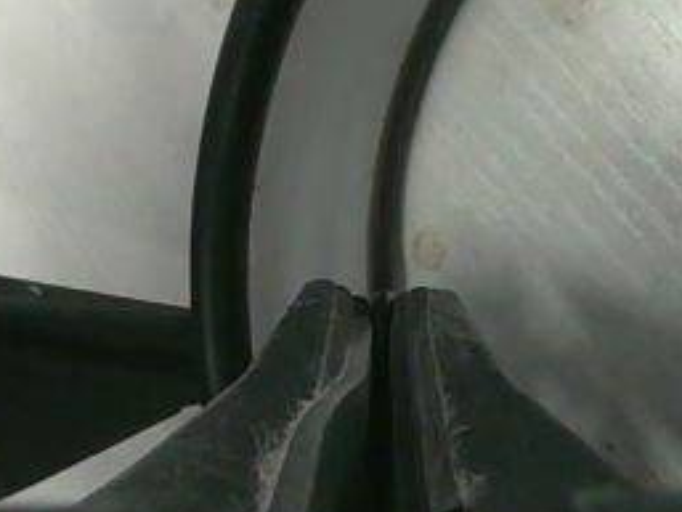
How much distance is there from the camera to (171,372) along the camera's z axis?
0.182 m

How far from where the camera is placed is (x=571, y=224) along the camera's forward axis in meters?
0.166

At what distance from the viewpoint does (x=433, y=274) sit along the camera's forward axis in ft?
0.603

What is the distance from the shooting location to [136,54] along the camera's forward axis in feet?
0.703

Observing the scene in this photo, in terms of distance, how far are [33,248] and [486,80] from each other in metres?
0.121

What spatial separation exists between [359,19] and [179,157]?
55 millimetres

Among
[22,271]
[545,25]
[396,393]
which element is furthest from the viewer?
[22,271]

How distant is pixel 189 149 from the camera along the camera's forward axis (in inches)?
8.32

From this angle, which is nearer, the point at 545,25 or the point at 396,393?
the point at 396,393

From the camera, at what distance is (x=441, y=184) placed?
0.178m

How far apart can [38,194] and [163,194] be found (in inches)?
1.52

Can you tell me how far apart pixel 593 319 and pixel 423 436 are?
79 mm

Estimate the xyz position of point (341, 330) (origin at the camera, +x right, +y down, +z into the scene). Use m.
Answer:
(0.000, 0.008, 0.123)

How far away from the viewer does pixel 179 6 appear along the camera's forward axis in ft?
0.672

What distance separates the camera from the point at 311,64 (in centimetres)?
17.3

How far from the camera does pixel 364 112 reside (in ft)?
0.592

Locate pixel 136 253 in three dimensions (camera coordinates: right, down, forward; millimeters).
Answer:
(-39, -1, 228)

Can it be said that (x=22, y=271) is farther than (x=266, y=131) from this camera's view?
Yes

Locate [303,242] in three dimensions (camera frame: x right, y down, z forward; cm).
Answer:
(-0.6, -0.2, 18.6)

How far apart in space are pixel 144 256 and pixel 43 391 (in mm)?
52

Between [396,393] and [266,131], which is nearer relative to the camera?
[396,393]

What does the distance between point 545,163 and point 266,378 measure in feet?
0.243

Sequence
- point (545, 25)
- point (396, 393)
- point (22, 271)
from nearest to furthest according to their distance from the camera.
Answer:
point (396, 393)
point (545, 25)
point (22, 271)
